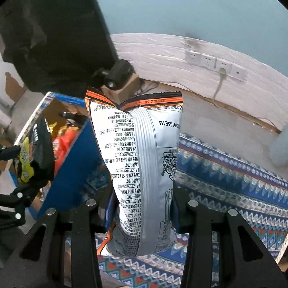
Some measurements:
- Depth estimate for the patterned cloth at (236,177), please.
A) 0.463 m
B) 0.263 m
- B
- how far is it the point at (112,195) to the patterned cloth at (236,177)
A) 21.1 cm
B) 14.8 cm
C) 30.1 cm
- C
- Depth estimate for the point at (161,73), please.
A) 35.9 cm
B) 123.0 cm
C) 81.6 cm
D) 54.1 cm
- C
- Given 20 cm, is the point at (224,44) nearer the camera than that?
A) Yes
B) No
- B
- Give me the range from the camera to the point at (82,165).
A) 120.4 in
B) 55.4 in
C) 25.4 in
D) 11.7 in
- D
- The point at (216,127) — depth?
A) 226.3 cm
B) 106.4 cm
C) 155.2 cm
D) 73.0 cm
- D
